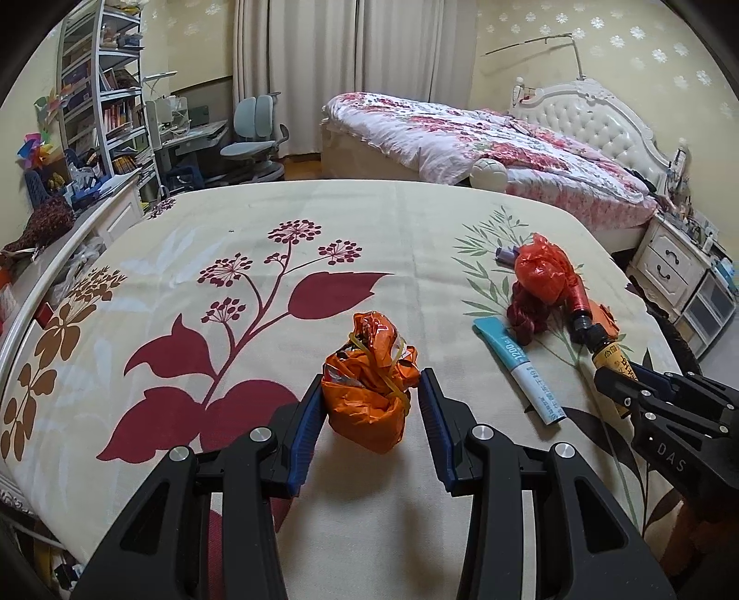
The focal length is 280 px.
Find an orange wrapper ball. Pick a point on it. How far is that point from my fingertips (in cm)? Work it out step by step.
Where the fingertips would meet: pixel (370, 384), depth ≈ 13.1 cm
Orange wrapper ball: pixel (368, 375), depth ≈ 10.7 cm
Ahead = object depth − fingertip depth = 10.7 − 13.1 = -2.4 cm
Right of the fingertips ≈ -0.1 cm
Down from the fingertips ≈ -1.0 cm
Straight-line distance = √(ahead² + right² + down²) = √((-2.4)² + (-0.1)² + (-1.0)²) = 2.6 cm
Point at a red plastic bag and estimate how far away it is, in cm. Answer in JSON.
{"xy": [545, 272], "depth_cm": 17.2}
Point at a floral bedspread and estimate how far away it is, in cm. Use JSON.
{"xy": [437, 140], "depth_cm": 66.6}
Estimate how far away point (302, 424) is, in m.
0.082
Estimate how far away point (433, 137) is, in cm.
71.4
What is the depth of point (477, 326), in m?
0.194
